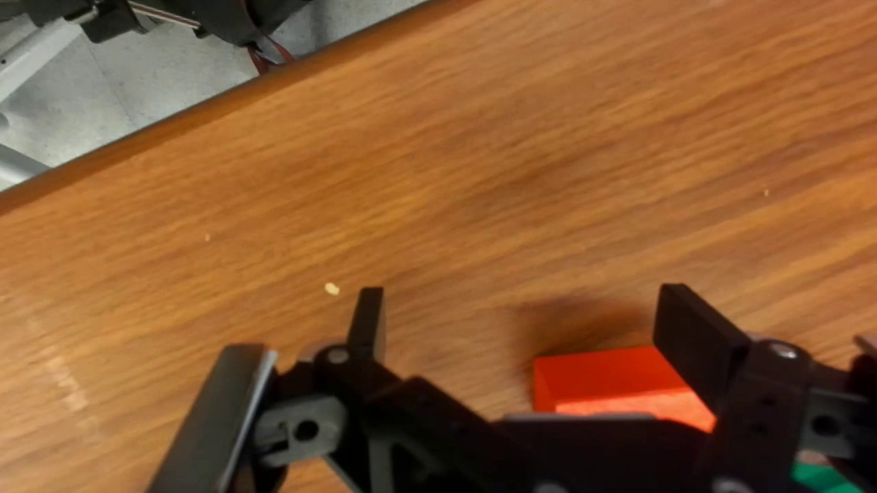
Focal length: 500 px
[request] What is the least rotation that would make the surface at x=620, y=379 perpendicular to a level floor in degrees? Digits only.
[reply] 1
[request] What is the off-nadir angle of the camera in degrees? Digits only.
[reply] 20
